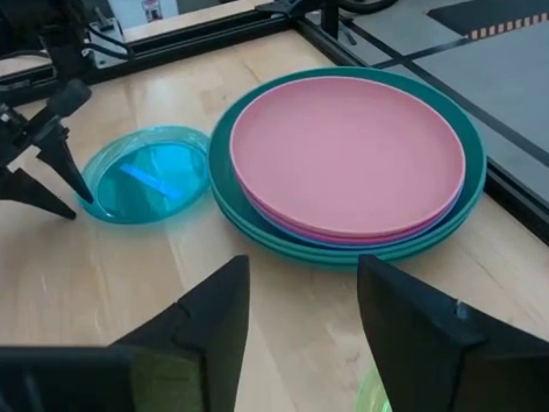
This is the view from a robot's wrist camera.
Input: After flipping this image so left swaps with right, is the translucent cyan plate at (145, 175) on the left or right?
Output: Right.
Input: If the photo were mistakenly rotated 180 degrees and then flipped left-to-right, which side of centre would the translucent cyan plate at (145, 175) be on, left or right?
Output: Left.
